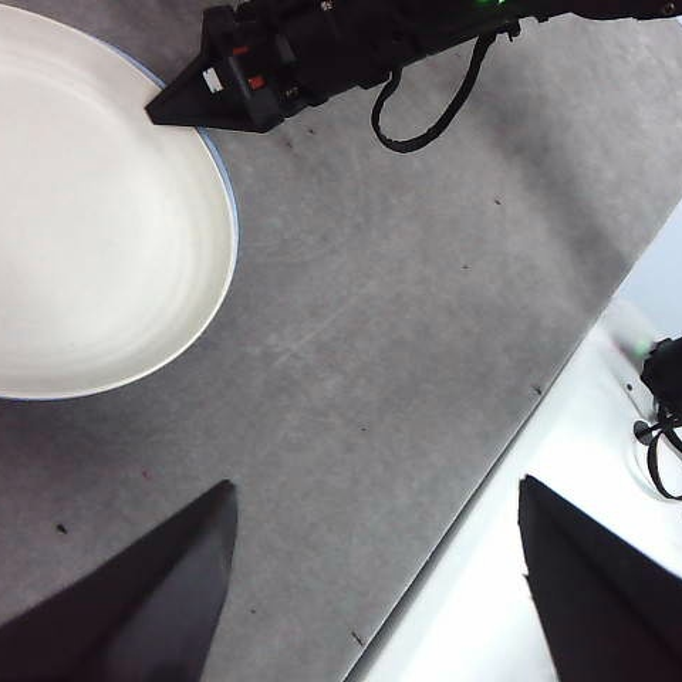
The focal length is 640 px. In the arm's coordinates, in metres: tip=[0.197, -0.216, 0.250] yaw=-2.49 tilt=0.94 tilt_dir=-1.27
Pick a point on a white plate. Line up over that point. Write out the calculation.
White plate: at (77, 220)
Where the gripper would land: (175, 616)
Error right in the image ~ -0.081 m
Error up in the image ~ 0.172 m
Image right, in the arm's axes = (cos(yaw), sin(yaw)) = (cos(-2.49), sin(-2.49)) = (-0.795, -0.606)
Image up, in the arm's axes = (-sin(yaw), cos(yaw)) = (0.606, -0.795)
Move = error right * image right + error up * image up = -0.081 * (-0.795, -0.606) + 0.172 * (0.606, -0.795) = (0.169, -0.088) m
Target = tip + move = (0.197, -0.216) + (0.169, -0.088) = (0.366, -0.304) m
Length of the move = sqrt(0.169**2 + (-0.088)**2) = 0.191 m
Already lined up (within 0.02 m)? 0.191 >= 0.02, so no
